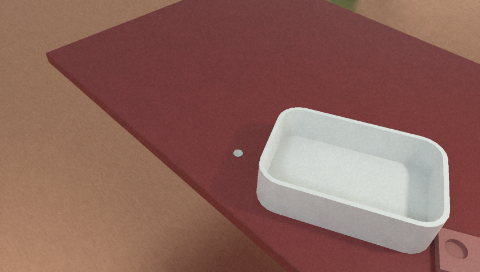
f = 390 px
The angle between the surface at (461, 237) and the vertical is 90 deg.
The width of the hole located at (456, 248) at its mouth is 3.4 cm.
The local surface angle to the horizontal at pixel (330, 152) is 0 deg.
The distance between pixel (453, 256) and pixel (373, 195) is 14.9 cm.
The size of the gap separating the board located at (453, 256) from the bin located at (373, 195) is 0.4 cm.
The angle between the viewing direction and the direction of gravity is 46 deg.
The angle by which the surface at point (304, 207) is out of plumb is 0 deg.
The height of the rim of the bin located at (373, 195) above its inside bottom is 6.7 cm.
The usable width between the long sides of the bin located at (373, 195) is 17.8 cm.
